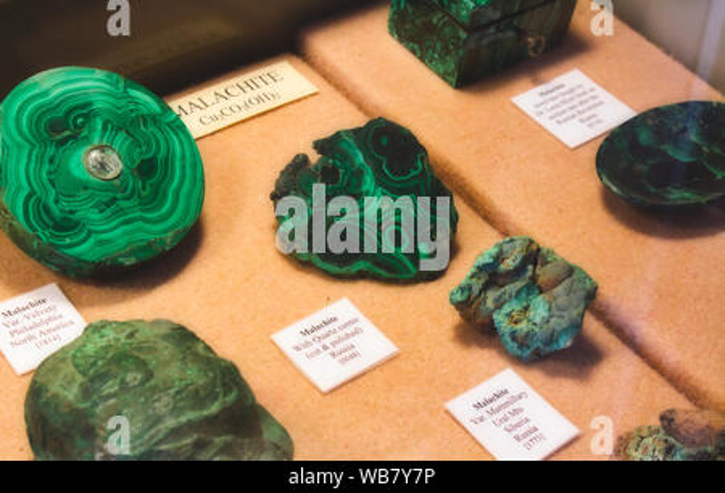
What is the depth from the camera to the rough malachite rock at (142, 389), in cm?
72.9
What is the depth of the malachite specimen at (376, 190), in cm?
84.4
